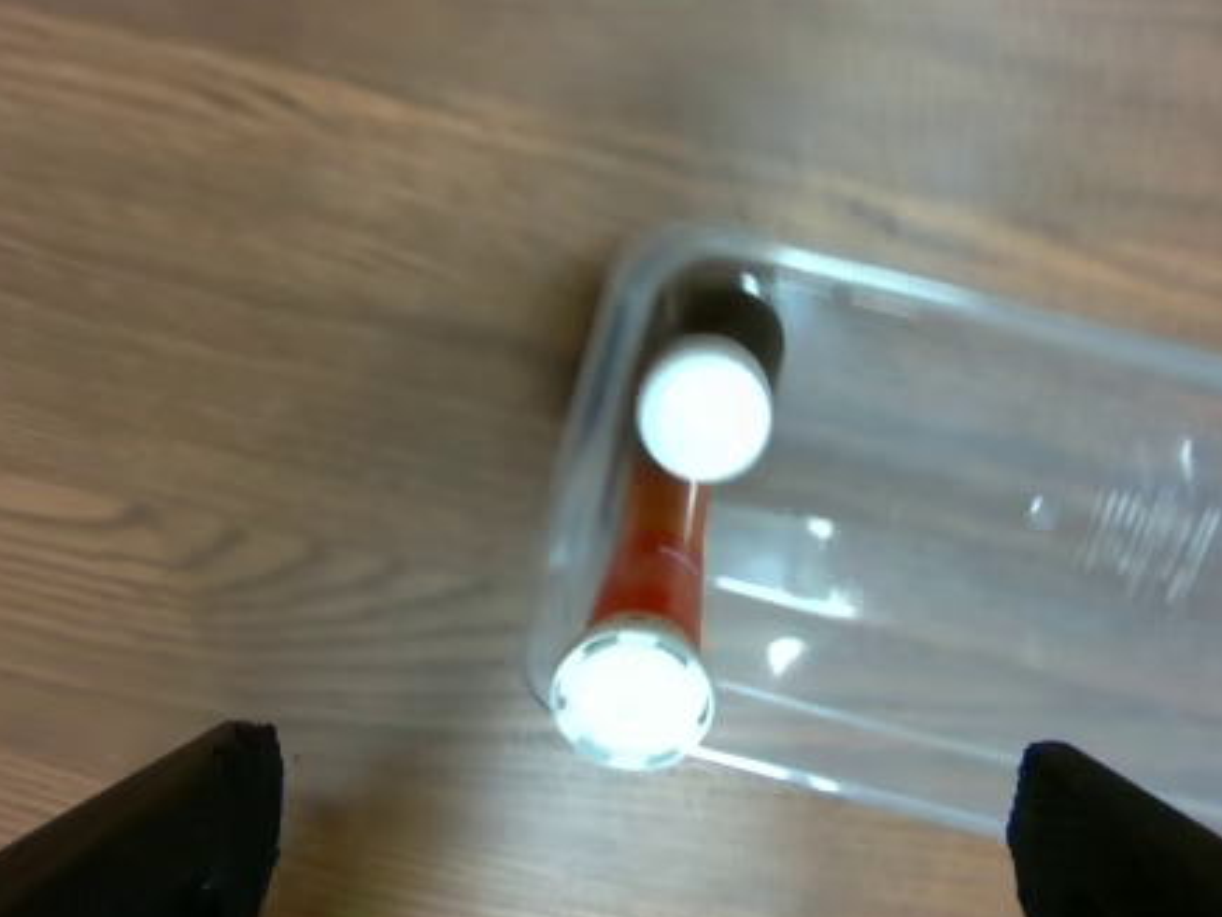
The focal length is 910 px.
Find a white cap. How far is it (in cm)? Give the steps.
Position in the image: (704, 391)
Edge pixels: (704, 335), (704, 480)
Span in pixels = 480 - 335 = 145 px
Real span ≈ 3.2 cm
Depth = focal length * real span / span in pixels = 910 * 3.2 / 145 = 20.1 cm
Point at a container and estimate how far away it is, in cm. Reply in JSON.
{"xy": [1097, 537], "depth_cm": 31.9}
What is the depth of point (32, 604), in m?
0.344
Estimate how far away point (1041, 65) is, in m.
0.282
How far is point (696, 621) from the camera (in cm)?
20.2
